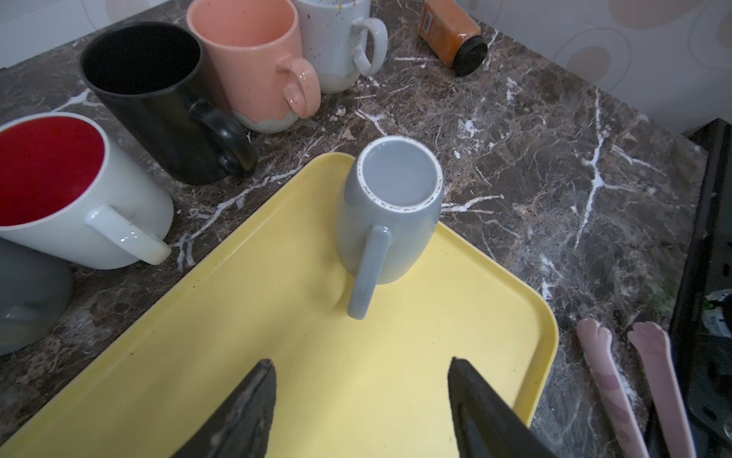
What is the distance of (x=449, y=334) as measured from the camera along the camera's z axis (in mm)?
217

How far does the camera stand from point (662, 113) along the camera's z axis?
40.1 centimetres

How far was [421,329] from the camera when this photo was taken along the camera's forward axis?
0.217 metres

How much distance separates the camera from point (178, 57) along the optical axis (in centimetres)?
22.0

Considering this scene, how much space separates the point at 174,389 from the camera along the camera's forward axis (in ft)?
0.608

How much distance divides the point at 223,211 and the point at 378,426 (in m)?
0.219

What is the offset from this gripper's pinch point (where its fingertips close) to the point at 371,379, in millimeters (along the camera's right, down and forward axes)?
(7, 59, 105)

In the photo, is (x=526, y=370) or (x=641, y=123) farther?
(x=641, y=123)

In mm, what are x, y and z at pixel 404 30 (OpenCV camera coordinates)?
(63, -281, 387)

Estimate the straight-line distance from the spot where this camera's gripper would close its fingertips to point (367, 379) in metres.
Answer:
0.120

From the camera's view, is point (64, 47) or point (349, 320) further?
point (64, 47)

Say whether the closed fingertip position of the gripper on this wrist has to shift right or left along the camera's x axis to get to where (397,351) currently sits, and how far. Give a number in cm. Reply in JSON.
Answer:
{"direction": "right", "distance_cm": 2.9}

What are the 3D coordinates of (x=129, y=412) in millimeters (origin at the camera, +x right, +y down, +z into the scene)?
(-163, 119, 178)

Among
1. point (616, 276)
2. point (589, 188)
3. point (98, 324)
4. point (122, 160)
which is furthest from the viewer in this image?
point (589, 188)

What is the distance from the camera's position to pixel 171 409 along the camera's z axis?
0.592 feet

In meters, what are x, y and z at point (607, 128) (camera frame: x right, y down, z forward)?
(0.326, -0.125, 0.340)

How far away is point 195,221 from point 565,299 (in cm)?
35.8

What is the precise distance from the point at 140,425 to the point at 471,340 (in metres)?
0.252

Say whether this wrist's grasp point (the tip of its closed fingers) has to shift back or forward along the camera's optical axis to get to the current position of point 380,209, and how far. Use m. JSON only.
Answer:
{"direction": "forward", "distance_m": 0.050}

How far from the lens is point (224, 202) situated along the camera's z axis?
0.824 feet

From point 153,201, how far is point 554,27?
23.72 inches

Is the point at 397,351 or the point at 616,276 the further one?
the point at 616,276

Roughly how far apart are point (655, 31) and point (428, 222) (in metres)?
0.489

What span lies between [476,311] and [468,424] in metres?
0.162

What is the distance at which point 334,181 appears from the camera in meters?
0.266

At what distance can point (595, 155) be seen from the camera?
319mm

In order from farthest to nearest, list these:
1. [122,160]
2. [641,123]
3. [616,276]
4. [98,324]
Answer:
[641,123] → [616,276] → [98,324] → [122,160]
